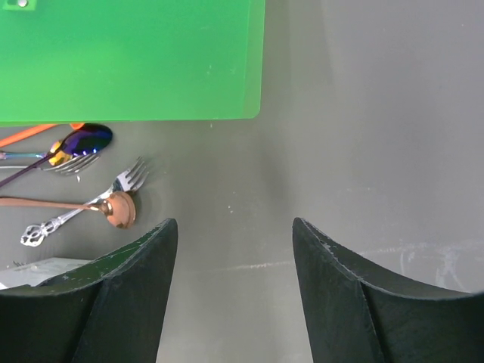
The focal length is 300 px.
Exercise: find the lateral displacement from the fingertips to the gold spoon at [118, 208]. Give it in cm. 12.1 cm to the left
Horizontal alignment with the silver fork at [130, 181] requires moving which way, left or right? left
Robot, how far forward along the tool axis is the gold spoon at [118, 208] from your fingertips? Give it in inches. 3.7 in
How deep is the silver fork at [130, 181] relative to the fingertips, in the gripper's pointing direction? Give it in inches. 5.0 in
